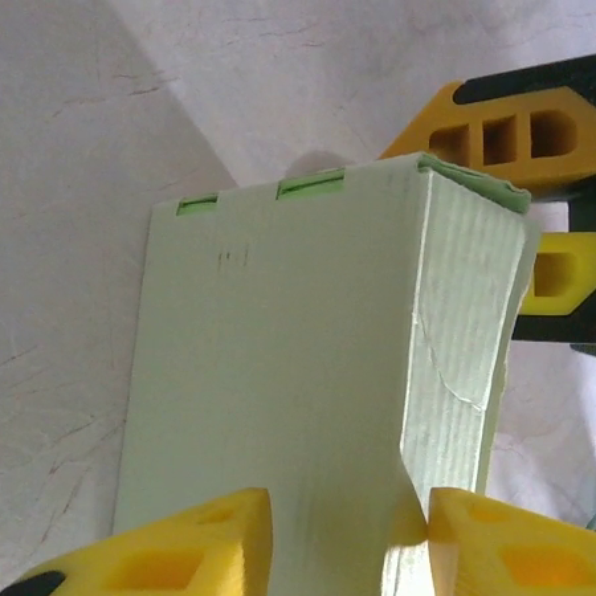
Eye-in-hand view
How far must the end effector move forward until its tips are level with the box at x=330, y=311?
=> 2.0cm.
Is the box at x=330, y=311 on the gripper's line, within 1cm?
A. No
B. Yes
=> A.
